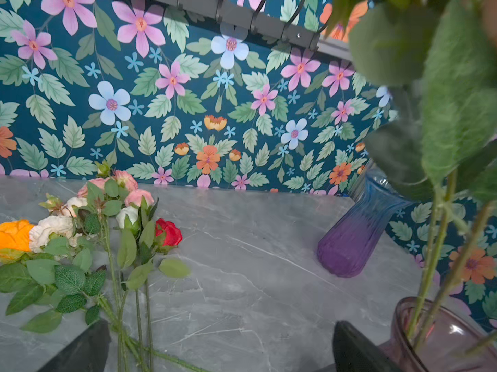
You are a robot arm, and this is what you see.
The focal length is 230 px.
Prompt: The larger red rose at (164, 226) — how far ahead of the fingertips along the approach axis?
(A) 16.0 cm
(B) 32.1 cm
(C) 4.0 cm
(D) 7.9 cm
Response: B

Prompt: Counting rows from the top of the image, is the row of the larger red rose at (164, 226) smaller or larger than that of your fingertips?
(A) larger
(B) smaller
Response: B

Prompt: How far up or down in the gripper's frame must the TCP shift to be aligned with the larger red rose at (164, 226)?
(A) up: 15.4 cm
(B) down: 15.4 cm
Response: B

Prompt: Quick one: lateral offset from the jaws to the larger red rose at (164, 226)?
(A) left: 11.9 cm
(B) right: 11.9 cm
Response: A

